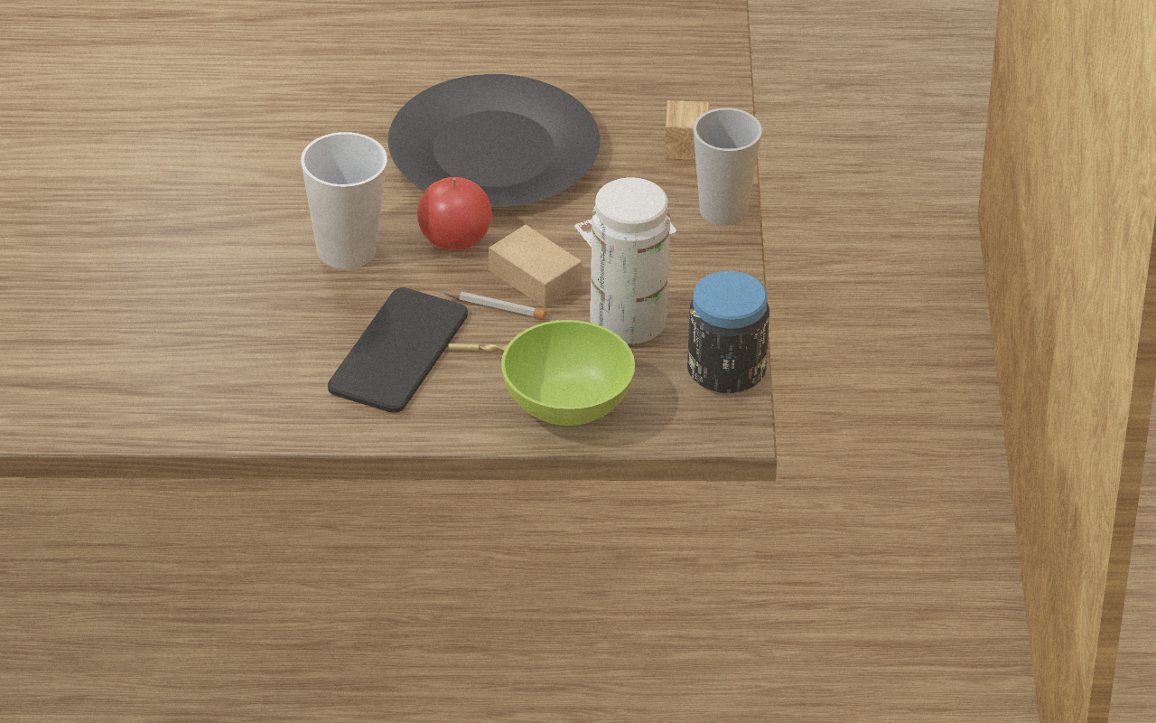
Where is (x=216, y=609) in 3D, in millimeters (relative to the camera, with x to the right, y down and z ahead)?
(-390, 267, 4635)

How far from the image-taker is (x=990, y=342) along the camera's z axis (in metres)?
4.977

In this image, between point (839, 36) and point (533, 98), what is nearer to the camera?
point (533, 98)

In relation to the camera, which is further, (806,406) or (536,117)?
(806,406)

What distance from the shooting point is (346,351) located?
403.5 centimetres

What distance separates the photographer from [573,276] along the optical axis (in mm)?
4093

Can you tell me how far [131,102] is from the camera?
4.310m

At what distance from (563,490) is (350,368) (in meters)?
0.813

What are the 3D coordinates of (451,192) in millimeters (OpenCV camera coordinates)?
(-121, -161, 4108)

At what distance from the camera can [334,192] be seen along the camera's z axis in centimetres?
404.7

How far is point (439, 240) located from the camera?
411.6cm

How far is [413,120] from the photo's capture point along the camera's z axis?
4.275 m

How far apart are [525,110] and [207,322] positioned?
0.436 meters

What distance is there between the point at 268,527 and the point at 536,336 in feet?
2.686

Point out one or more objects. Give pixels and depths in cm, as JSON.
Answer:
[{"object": "pencil", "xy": [498, 305], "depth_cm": 407.6}, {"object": "box", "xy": [535, 266], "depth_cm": 408.4}]

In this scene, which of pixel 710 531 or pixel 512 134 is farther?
pixel 710 531

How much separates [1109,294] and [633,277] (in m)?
0.446

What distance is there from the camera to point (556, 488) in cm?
478.4
